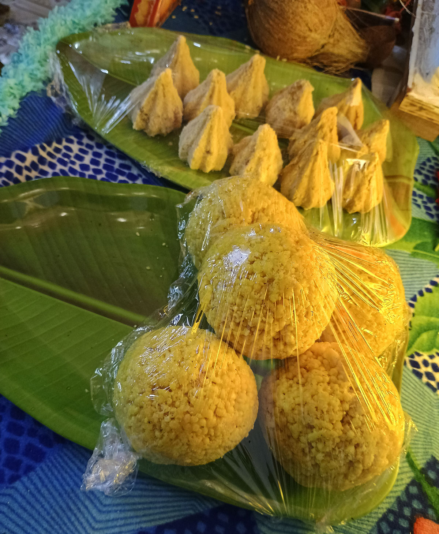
Question: From the camera's point of view, is the banana leaf at x=134, y=62 or the yellow sweet crumb at x=331, y=418 farther away?
Answer: banana leaf

Question: how wide would u say the cone-shaped sweet at x=156, y=105 is
(Unit: inches) Digits only.
Answer: 1.5

Question: Give the 3D distance separating the cone-shaped sweet at x=156, y=105 and the banana leaf at x=134, y=62. (Unit: inches) Digits only.
Answer: 2.7

Question: Determine whether the yellow sweet crumb at x=331, y=418 is narrower than 4 in.
Answer: yes

